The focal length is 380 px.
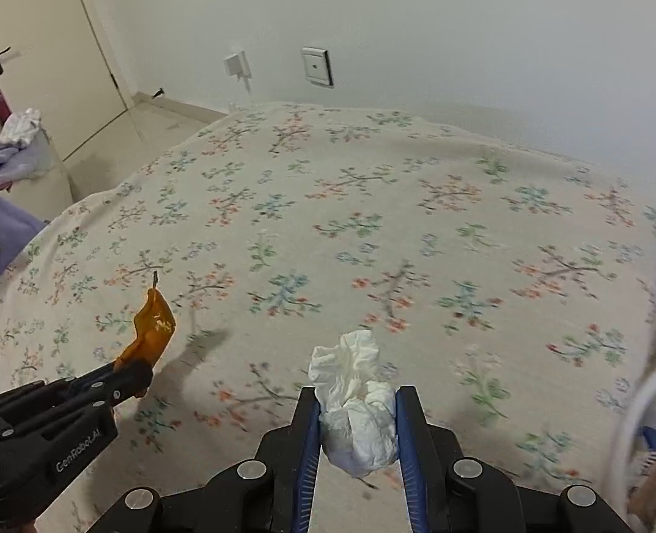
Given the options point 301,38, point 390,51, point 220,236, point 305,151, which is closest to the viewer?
point 220,236

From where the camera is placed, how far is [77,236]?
39.9 centimetres

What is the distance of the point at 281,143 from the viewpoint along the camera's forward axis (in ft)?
1.345

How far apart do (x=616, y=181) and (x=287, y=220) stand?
313 millimetres

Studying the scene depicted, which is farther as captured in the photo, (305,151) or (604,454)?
(305,151)

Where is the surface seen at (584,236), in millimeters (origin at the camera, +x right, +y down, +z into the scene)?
(192, -27, 238)

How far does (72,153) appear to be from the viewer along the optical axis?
83.16 inches

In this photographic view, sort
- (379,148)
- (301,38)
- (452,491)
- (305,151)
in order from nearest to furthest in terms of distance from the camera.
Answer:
(452,491)
(379,148)
(305,151)
(301,38)

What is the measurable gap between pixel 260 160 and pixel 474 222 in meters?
0.250

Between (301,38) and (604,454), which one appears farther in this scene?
(301,38)

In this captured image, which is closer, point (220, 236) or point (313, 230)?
point (313, 230)

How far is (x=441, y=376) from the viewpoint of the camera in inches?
7.71

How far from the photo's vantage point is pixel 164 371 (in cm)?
23.9

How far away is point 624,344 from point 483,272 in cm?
10.7

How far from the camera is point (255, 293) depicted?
0.900 ft

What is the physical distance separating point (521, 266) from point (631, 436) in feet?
0.445

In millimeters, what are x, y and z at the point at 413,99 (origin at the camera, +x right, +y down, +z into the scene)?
(145, -298, 611)

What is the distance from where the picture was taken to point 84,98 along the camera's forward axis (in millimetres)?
2065

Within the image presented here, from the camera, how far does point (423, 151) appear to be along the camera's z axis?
34.4cm

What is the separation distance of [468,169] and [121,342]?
33.2 cm

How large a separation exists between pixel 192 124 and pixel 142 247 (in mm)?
1491

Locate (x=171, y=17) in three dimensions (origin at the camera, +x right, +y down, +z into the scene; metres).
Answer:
(-0.644, -1.012, 1.181)

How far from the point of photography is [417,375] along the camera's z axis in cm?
20.0
